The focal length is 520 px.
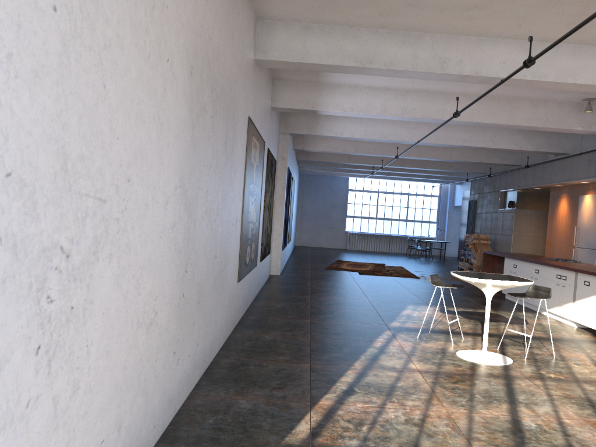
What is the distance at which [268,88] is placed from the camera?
8768mm

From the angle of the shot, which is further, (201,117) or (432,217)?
(432,217)

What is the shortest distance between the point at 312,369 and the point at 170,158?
107 inches

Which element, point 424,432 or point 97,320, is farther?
point 424,432

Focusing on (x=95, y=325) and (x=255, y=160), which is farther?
(x=255, y=160)

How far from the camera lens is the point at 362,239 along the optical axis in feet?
83.7

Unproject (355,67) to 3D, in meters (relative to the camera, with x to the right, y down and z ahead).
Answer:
(0.46, -2.18, 6.74)

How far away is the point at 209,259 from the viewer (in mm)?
4598

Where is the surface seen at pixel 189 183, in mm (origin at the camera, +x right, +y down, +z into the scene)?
(-921, -361, 3638)

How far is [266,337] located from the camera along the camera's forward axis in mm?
6209

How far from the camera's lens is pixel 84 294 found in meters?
2.03

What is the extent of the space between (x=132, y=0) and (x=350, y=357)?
13.8ft

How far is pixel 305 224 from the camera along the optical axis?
25.6m

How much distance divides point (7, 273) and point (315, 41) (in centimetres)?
585

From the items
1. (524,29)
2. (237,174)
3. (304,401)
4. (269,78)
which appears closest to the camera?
(304,401)

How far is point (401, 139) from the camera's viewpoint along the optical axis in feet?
41.0

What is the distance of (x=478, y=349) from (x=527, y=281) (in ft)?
3.90

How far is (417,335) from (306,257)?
11.9m

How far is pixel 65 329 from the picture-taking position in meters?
1.89

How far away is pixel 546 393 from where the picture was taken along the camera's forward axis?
478 centimetres

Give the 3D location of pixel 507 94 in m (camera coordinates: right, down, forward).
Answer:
(3.43, -2.57, 9.44)

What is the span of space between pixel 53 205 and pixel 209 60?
2.61m

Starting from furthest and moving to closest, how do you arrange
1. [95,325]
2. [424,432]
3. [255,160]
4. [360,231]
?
[360,231]
[255,160]
[424,432]
[95,325]
